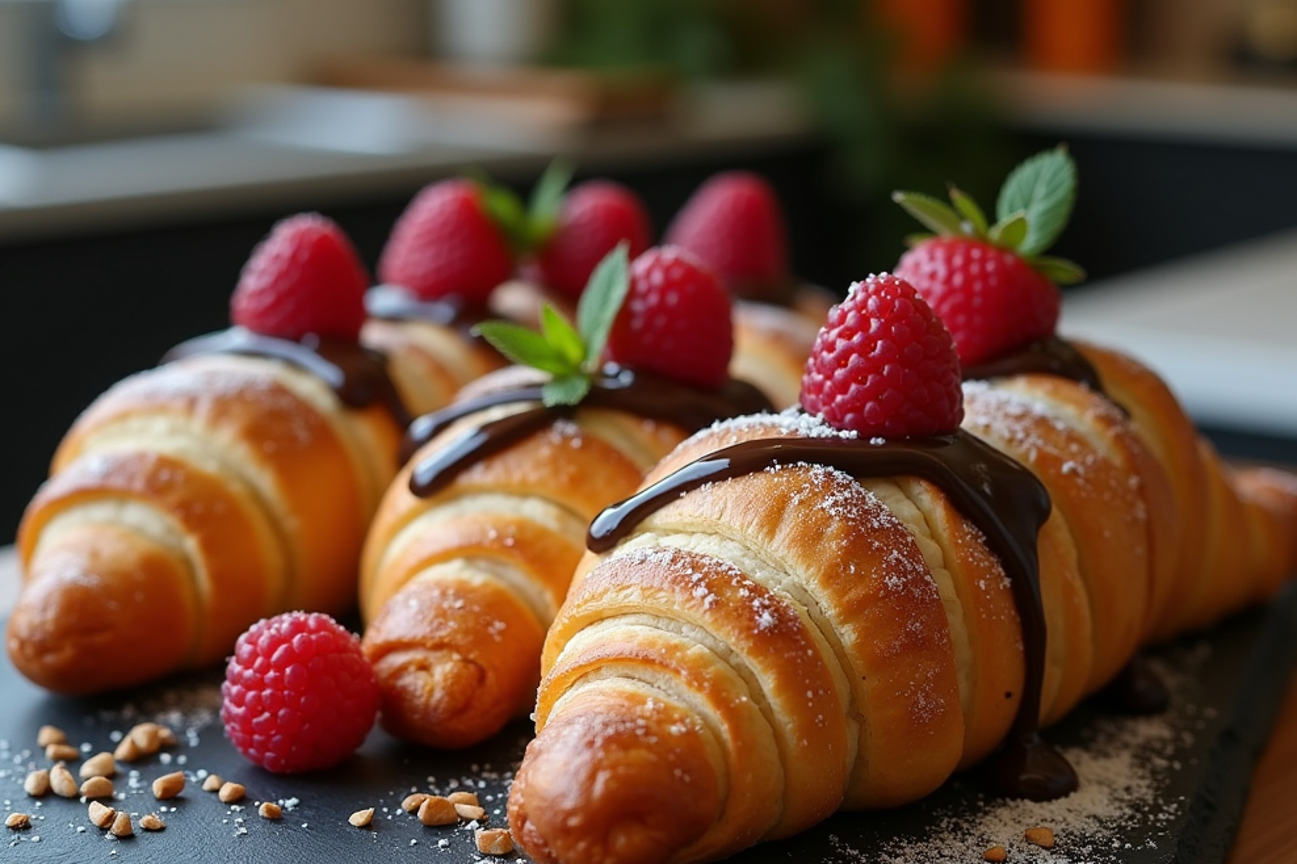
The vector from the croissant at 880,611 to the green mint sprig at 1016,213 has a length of ten centimetres.
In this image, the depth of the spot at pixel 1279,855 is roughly forty-one centimetres.
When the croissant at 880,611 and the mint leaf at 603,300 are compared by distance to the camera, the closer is the croissant.
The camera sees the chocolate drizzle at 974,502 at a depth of forty-one centimetres.
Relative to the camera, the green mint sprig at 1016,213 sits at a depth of forty-seven centimetres.
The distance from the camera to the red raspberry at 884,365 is forty-one centimetres.
